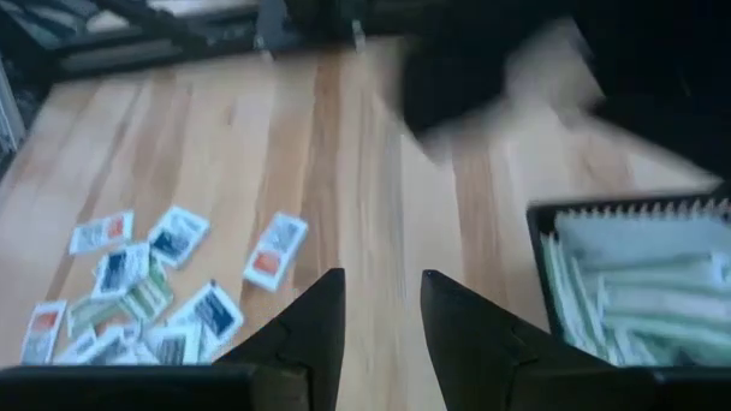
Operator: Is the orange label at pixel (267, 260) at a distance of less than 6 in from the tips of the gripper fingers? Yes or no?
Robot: No
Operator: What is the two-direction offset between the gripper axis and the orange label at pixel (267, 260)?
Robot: Left: 3.0 in, down: 3.5 in
